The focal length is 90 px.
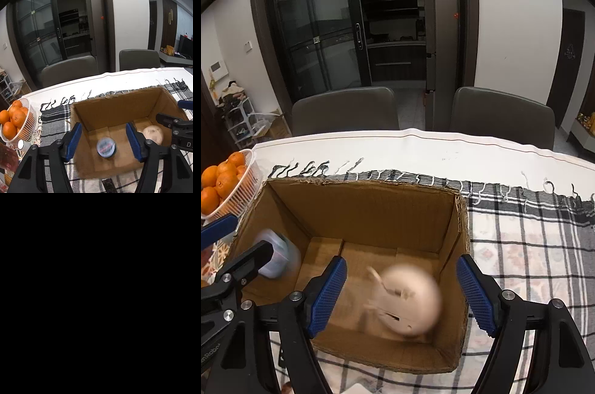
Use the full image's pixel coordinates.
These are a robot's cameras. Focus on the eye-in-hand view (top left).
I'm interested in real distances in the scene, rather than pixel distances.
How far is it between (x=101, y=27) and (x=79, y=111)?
1.437 metres

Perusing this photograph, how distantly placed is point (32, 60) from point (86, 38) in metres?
2.099

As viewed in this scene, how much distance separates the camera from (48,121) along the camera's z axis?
34.3 centimetres

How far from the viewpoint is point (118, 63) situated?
54.11 inches

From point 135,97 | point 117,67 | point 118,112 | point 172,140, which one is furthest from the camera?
point 117,67

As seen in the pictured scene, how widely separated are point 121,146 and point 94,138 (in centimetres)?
8.9

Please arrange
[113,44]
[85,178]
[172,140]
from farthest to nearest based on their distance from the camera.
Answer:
1. [113,44]
2. [85,178]
3. [172,140]

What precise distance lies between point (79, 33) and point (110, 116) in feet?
10.779

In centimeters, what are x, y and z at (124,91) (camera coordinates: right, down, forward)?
(12.9, -2.3, 40.7)

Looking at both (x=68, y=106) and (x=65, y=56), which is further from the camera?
(x=65, y=56)

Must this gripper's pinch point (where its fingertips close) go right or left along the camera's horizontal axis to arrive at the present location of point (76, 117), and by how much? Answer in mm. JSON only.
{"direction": "left", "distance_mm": 53}

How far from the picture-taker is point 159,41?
72.70 inches

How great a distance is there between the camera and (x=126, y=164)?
19.4 centimetres

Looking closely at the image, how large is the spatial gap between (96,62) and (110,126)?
4.815ft

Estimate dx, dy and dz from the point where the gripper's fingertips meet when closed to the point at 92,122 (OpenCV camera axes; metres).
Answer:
(-0.023, 0.031, 0.119)

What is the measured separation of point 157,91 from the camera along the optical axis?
0.202 metres

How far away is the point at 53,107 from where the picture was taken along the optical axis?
1.292 ft

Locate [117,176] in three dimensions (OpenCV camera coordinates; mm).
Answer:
(54, 223, 175)

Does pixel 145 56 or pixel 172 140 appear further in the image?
pixel 145 56

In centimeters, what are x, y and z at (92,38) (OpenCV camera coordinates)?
(-8.6, -93.9, 124.8)

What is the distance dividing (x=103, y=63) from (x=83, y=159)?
64.07 inches

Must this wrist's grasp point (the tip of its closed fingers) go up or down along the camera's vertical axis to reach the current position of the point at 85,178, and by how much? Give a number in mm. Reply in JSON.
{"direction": "down", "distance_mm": 69}

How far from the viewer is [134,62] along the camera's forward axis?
56.8 cm

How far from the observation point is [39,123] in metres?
0.340

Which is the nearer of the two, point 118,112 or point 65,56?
point 118,112

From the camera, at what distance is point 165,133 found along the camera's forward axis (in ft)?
0.637

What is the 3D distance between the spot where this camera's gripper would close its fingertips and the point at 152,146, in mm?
78
